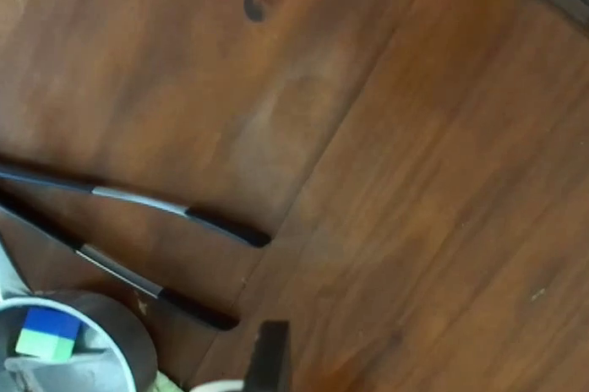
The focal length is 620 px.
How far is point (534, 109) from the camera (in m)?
0.478
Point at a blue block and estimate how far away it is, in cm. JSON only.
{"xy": [51, 322], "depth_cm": 51.4}
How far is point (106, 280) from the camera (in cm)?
54.8
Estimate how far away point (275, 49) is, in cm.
47.1
